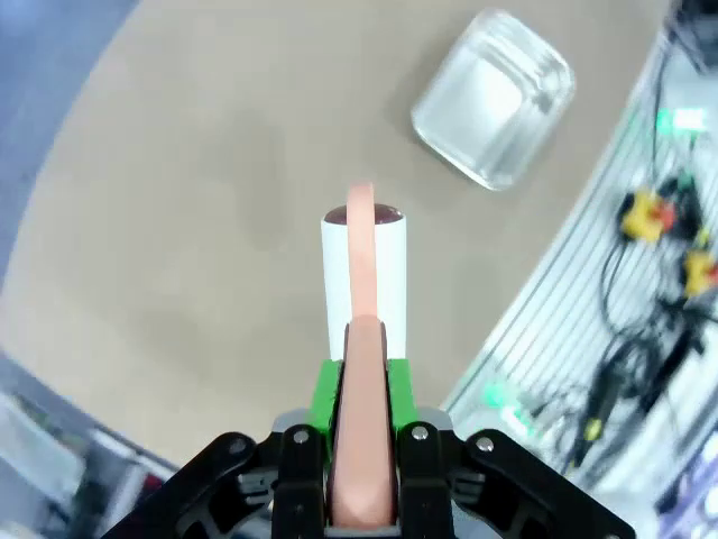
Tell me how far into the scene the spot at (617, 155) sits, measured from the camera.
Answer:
61.2cm.
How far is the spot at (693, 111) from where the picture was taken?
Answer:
53.3cm.
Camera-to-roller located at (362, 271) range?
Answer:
17.0cm.
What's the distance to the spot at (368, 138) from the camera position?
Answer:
42.5cm.
